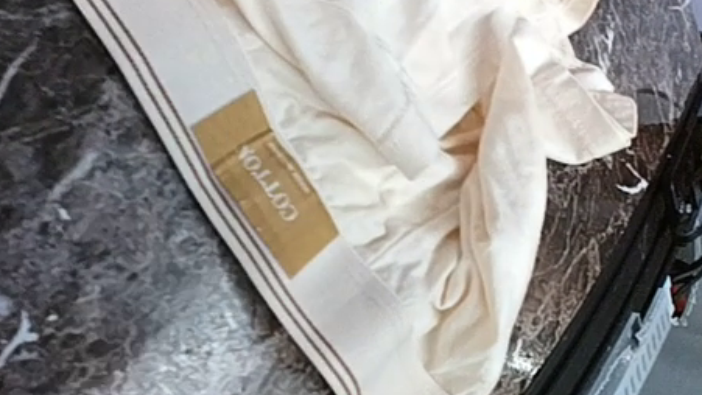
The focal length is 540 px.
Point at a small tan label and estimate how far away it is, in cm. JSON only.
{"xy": [259, 171], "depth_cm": 16.2}
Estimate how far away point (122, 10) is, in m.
0.139
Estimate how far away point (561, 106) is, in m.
0.207
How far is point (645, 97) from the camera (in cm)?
33.2
